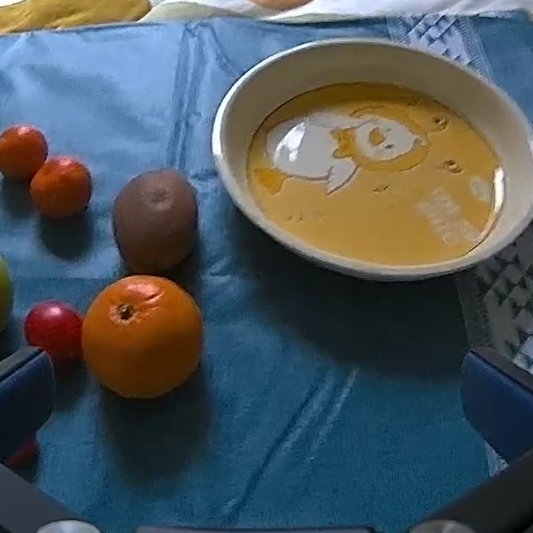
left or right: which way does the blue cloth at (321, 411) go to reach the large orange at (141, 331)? left
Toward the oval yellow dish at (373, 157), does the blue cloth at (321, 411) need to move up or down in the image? up
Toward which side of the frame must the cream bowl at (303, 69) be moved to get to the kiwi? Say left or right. left
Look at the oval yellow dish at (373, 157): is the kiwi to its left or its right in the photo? left
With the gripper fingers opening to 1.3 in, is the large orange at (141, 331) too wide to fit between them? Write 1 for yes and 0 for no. 1
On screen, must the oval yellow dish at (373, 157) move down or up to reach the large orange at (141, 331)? down
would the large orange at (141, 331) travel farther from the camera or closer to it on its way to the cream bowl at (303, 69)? farther
